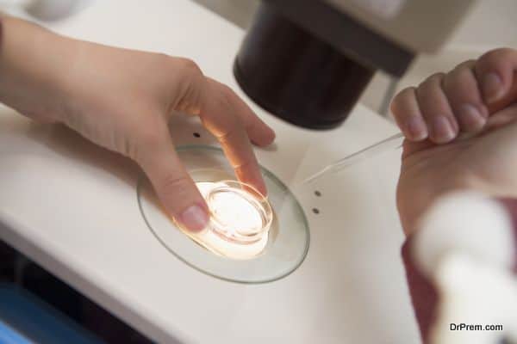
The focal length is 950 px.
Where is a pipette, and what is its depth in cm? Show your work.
Position in the image: (358, 156)
Edge pixels: (302, 181), (403, 137)
Size in pixels = √((403 − 302)² + (181 − 137)²) = 110 px
Physical size ≈ 6.3 cm
Distance = focal length × physical size / size in pixels = 950 × 6.3 / 110 = 54.4 cm
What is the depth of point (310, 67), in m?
0.37
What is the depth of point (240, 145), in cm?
47.9
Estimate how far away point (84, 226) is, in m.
0.40
